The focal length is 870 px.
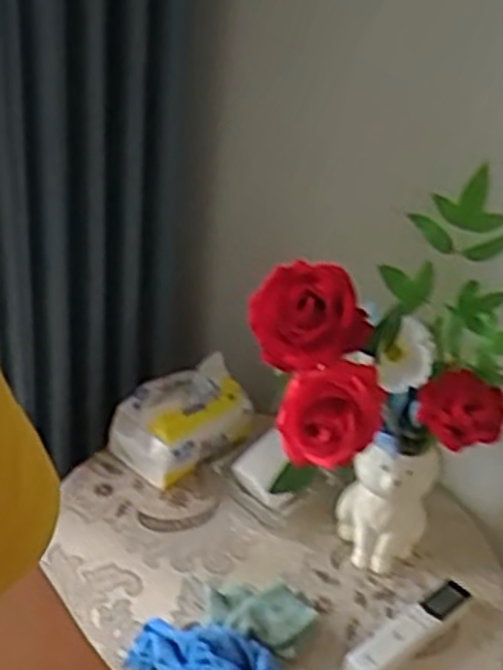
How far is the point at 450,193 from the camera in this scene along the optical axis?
0.755 meters

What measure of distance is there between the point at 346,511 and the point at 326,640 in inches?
5.81

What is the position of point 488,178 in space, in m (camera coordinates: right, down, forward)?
(0.184, -0.121, 0.713)

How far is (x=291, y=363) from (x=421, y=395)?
0.262 metres

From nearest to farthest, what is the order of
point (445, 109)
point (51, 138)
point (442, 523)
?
1. point (445, 109)
2. point (51, 138)
3. point (442, 523)

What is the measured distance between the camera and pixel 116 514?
2.863 feet

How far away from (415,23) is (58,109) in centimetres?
35.7

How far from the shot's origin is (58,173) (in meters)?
0.836

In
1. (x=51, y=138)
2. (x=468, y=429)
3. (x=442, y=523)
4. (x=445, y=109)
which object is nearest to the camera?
(x=445, y=109)

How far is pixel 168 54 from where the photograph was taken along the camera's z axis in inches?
33.77

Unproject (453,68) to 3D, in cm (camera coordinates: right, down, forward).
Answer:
(13.0, -17.2, 59.8)

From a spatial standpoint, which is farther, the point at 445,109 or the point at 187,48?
the point at 187,48

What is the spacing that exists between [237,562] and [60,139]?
1.454 ft

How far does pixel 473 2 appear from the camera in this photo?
1.611 ft

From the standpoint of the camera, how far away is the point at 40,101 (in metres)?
0.787

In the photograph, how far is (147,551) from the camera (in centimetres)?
84.5

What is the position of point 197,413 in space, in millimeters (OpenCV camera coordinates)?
(-58, 85, 929)

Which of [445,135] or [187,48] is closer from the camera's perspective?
[445,135]

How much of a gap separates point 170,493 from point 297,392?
1.482 ft

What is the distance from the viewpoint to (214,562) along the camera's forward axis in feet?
2.801

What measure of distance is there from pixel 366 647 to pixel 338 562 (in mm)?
124

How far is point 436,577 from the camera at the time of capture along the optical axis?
2.831 ft
